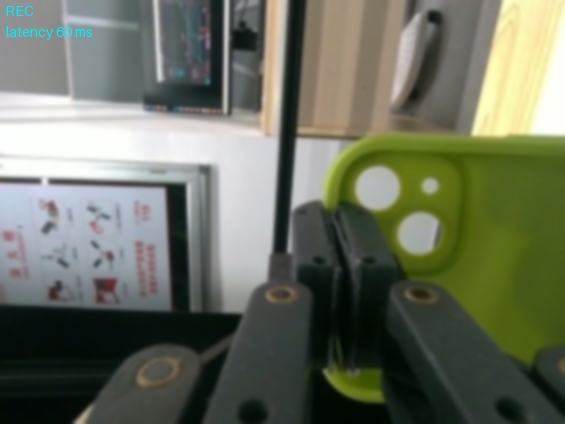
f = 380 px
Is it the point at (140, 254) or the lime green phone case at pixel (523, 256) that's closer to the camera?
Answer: lime green phone case at pixel (523, 256)
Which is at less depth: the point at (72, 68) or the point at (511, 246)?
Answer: point at (511, 246)
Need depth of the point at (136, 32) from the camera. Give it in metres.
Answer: 1.64
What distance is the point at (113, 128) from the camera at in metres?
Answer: 1.20
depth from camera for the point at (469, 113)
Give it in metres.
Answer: 1.33
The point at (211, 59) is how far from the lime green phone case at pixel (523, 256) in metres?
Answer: 1.59
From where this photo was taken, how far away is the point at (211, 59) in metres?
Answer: 1.52
